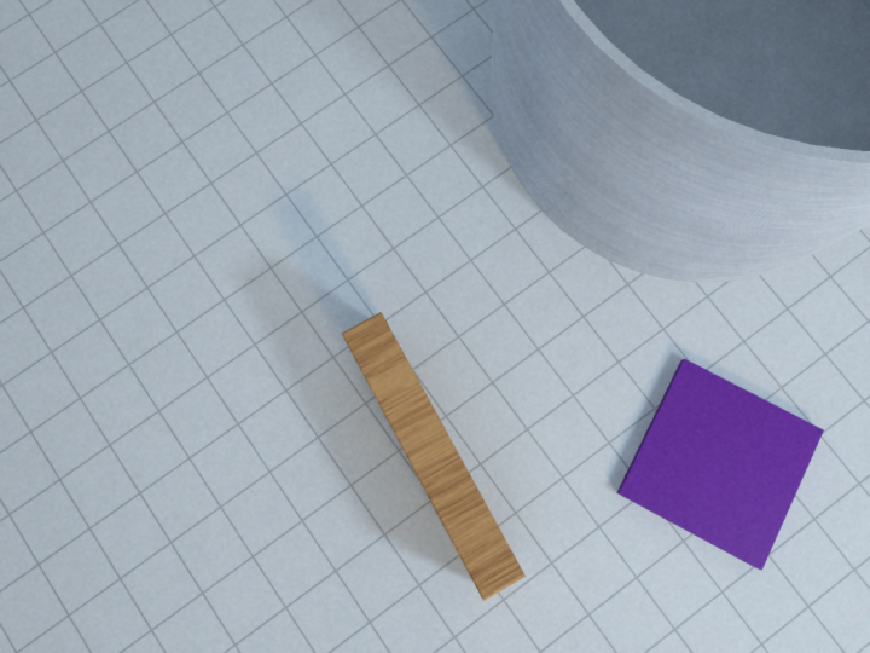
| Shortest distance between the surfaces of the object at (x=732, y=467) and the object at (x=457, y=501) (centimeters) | 5.4 |
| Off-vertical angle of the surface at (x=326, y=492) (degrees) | 90 |
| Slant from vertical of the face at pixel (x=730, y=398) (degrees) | 90 |
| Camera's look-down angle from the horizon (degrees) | 79 |
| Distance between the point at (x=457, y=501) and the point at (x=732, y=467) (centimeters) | 12.8 |
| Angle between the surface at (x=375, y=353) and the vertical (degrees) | 90 |
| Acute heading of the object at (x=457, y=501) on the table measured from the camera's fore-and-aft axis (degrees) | 25 |
